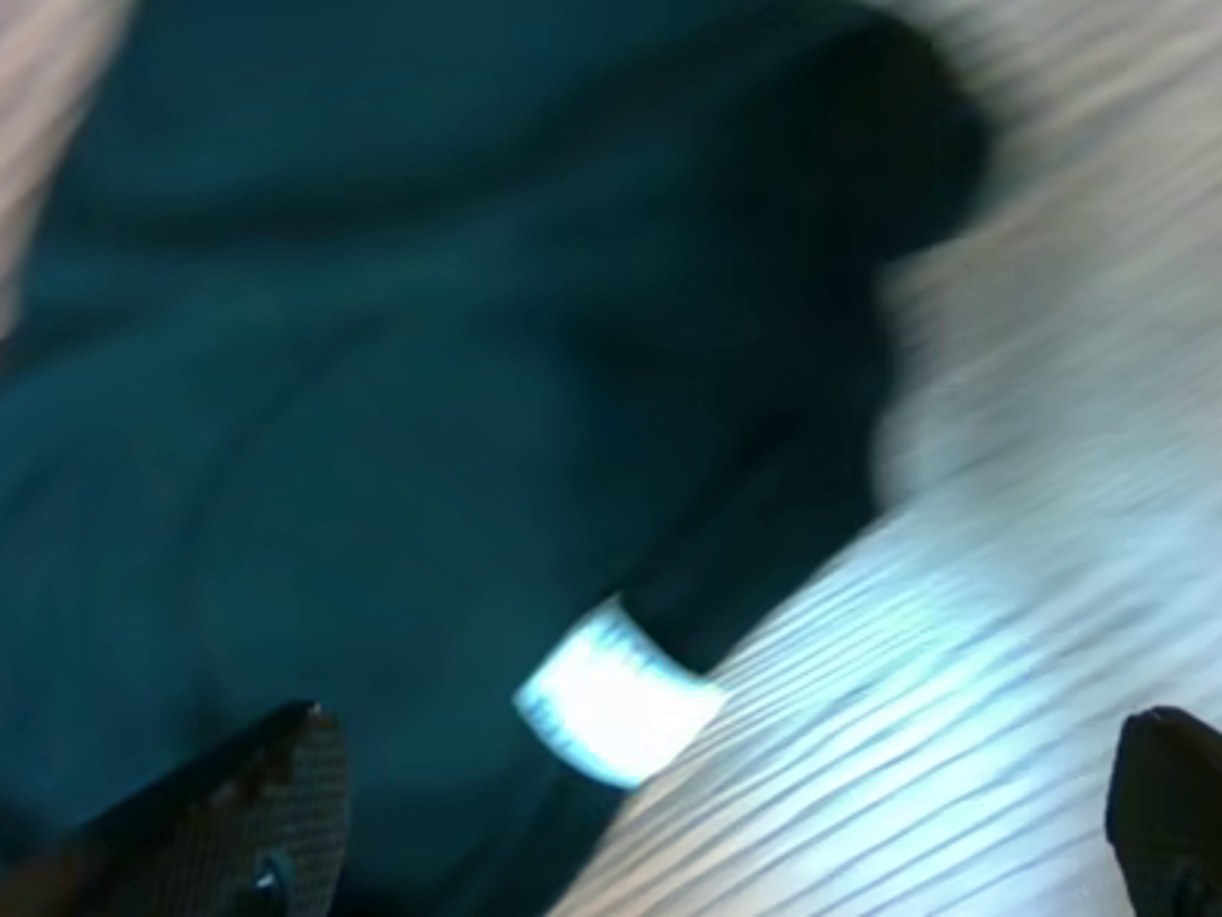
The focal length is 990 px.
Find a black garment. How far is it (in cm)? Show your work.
Pixel: (441, 371)
Opposite edges: (23, 293), (770, 604)
Apparent size = sqrt((770 - 23)**2 + (604 - 293)**2) = 809 px
Real size ~ 19.3 cm
Depth = focal length * real size / apparent size = 990 * 19.3 / 809 = 23.6 cm
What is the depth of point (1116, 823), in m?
0.095
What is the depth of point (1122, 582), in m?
0.237
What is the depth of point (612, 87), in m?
0.208
